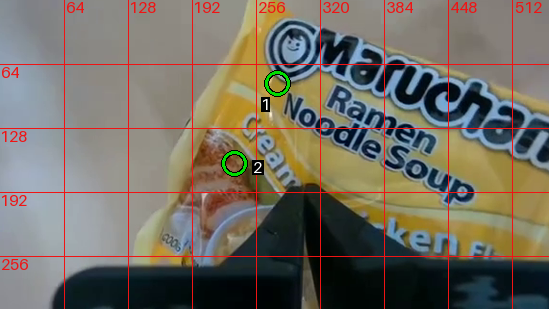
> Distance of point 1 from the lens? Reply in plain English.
I'd estimate 10.7 cm.
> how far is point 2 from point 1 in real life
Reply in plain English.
Just about 3.1 cm.
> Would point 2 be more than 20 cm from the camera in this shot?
no
